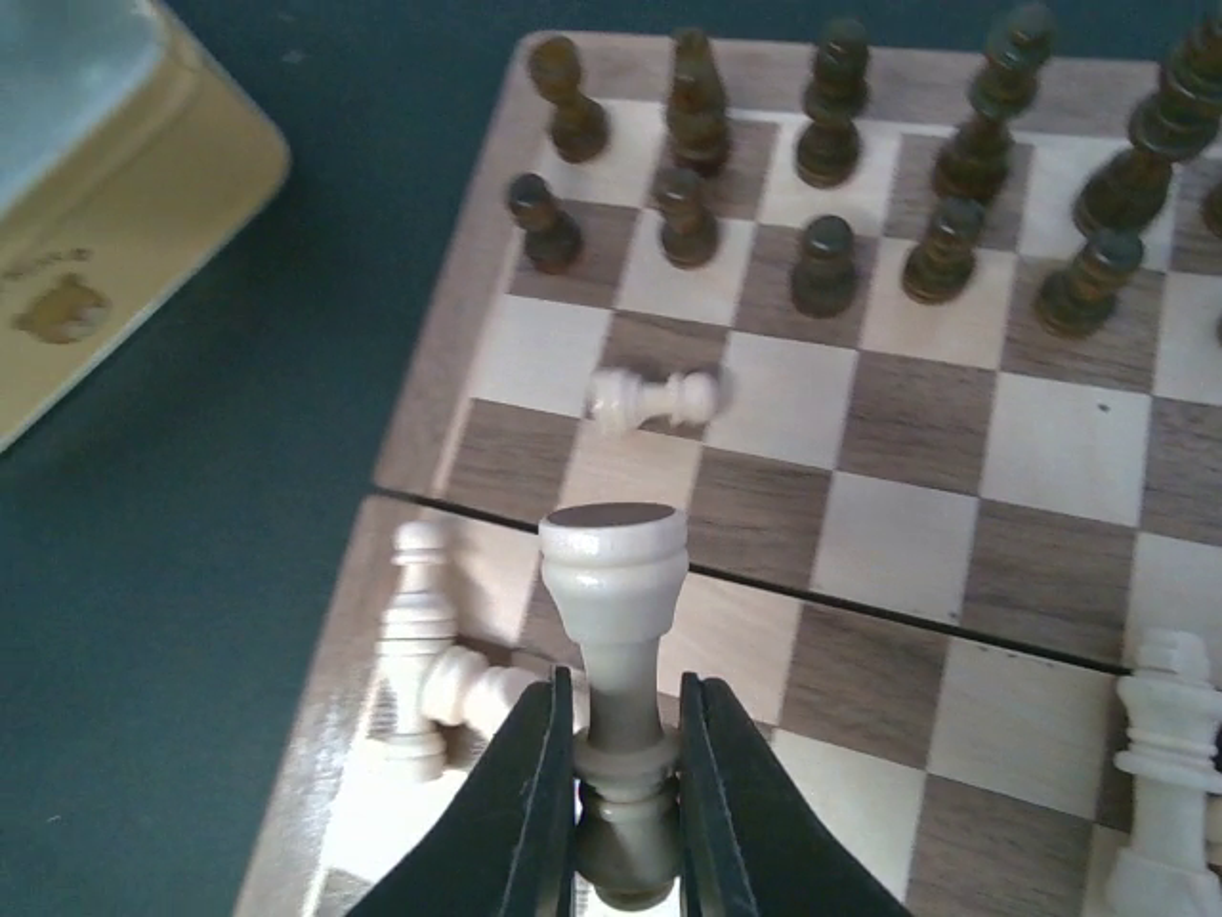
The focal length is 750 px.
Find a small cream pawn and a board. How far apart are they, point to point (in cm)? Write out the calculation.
Small cream pawn: at (625, 400), depth ≈ 18.0 cm
Board: at (948, 505), depth ≈ 16.2 cm
Offset across the image ≈ 7.4 cm
Depth offset = 18.0 − 16.2 = 1.8 cm
Straight-line distance = √(offset across the image² + depth offset²) = √(7.4² + 1.8²) = 7.6 cm
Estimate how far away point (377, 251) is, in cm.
24.4
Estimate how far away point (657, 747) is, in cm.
8.7
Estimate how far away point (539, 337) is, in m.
0.20
